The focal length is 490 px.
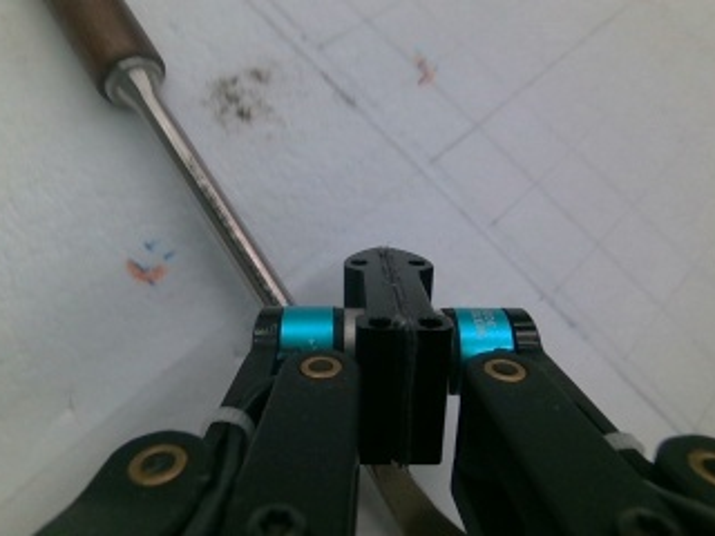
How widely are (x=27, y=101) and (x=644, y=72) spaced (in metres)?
0.19

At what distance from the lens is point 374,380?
0.08 meters

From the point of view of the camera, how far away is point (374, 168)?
0.13 metres

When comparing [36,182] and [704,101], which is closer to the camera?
[36,182]

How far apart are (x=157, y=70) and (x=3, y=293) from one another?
0.209ft

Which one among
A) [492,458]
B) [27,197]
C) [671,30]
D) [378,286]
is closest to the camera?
[492,458]

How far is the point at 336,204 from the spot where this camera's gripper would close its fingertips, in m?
0.03

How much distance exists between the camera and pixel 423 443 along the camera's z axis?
78 millimetres

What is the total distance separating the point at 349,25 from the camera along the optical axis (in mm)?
146

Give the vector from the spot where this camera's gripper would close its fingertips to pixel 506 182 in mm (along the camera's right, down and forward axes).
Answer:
(37, -32, 24)

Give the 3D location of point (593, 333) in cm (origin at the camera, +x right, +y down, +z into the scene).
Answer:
(6.1, 1.7, 12.7)

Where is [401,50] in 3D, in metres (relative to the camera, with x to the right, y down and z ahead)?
(0.013, -0.066, 0.147)

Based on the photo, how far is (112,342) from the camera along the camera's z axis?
3.99 inches

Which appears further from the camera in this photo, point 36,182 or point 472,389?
point 36,182

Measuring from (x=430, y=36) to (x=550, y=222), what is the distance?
6.8 centimetres

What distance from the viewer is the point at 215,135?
124 mm

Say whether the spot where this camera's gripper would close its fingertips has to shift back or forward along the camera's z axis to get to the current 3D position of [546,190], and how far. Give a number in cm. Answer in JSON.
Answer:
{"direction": "forward", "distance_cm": 2.6}

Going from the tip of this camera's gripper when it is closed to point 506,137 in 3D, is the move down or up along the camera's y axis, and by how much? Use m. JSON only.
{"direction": "up", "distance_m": 0.046}

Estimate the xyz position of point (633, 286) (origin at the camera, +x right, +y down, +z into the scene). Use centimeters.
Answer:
(7.5, 0.5, 13.5)

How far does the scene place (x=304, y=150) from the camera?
0.419 ft

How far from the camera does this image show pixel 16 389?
94mm

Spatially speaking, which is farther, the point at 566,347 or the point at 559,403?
the point at 566,347

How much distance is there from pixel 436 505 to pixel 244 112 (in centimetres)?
10.3

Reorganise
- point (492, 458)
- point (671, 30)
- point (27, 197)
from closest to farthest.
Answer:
1. point (492, 458)
2. point (27, 197)
3. point (671, 30)

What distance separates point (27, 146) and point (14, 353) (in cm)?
5.0

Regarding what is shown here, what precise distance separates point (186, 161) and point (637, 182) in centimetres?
12.9

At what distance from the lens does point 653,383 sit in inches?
4.97
